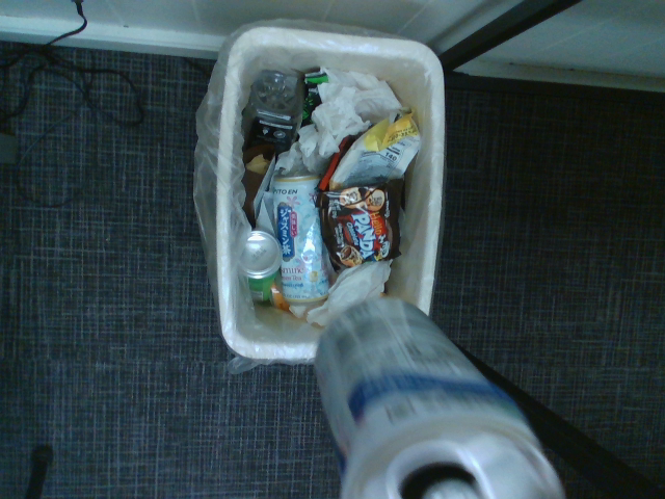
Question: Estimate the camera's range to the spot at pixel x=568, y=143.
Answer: 1.15 m

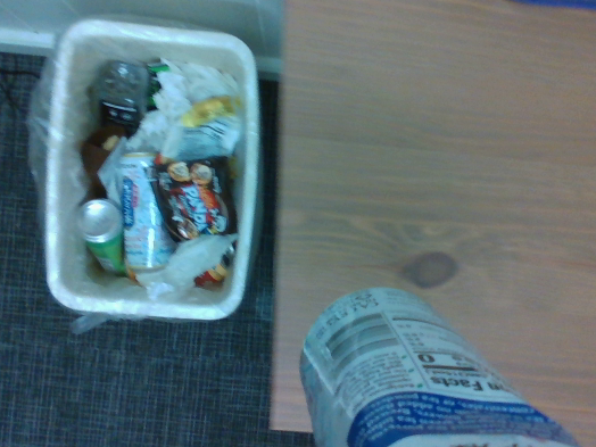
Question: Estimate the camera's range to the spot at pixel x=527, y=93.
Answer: 0.42 m

